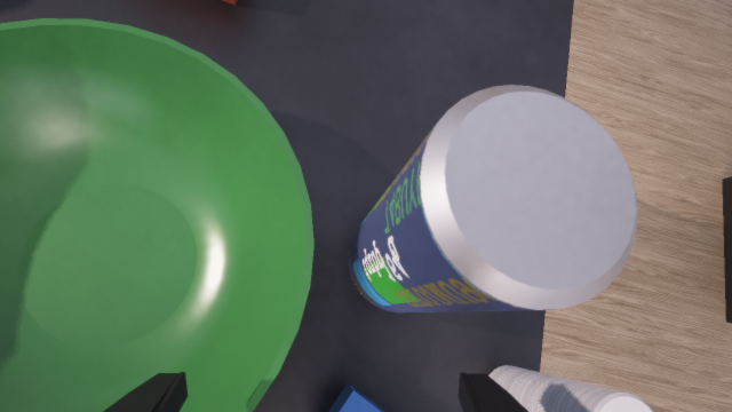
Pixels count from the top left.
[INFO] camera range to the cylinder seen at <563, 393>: 6 inches
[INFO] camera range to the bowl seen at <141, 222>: 8 inches
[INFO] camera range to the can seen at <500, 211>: 3 inches
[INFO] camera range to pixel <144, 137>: 8 inches
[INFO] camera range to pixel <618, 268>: 4 inches
